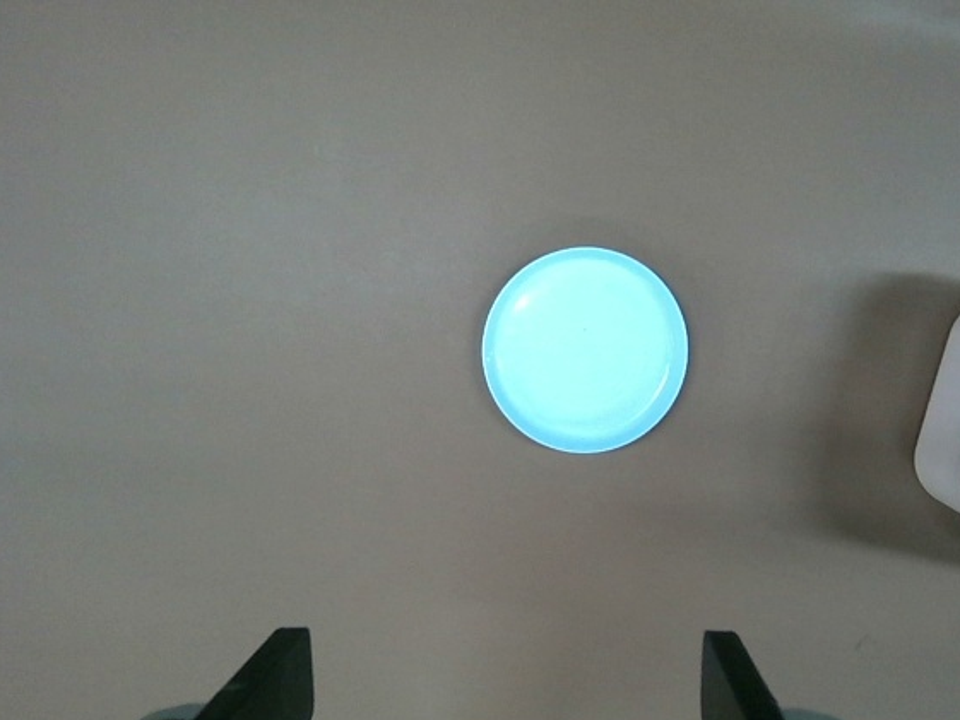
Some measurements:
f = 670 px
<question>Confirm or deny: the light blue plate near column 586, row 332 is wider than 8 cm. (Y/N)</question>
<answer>Y</answer>
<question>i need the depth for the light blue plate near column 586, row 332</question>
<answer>Close to 60.9 cm.</answer>
